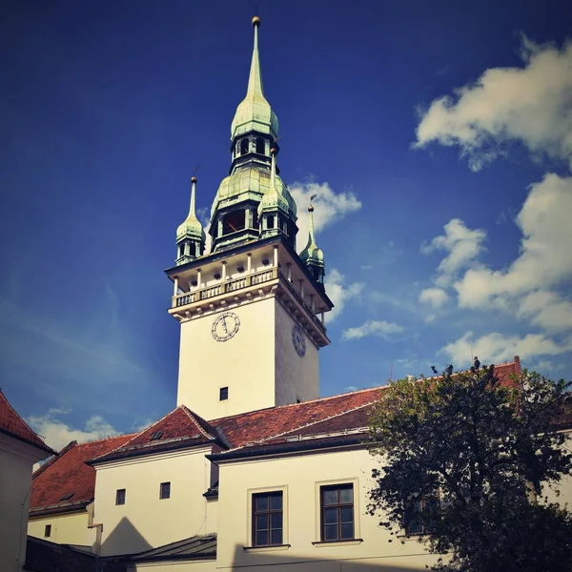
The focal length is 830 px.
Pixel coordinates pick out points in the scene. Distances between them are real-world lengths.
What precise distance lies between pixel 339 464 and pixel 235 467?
12.2 ft

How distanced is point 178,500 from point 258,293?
637 inches

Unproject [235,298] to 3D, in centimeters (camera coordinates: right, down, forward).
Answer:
(-287, 74, 4734)

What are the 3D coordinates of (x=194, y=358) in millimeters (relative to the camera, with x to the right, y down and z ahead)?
(-5271, 4179, 47281)

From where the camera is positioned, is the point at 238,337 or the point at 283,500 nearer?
the point at 283,500

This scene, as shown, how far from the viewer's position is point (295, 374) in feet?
155

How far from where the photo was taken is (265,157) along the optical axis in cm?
5694

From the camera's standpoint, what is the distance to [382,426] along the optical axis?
20.5 m

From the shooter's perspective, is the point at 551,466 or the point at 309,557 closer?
the point at 551,466

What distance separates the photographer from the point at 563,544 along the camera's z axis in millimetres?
17344

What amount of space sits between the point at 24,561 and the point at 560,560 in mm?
16922

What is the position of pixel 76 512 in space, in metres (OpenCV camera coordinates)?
(-9.48, 10.26, 37.38)

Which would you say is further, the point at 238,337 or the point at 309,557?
the point at 238,337

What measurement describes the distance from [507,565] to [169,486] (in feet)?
60.9

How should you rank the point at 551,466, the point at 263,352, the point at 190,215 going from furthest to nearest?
the point at 190,215 > the point at 263,352 > the point at 551,466

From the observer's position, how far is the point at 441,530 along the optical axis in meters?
18.2

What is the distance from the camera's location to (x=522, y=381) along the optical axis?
1964 cm

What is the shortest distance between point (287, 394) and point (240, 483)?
60.3ft

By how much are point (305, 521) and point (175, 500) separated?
8.98m

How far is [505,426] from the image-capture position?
18984 mm

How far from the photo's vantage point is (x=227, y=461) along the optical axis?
1083 inches

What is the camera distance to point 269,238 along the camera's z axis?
47.6 meters

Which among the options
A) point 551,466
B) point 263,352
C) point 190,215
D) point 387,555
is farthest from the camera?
point 190,215
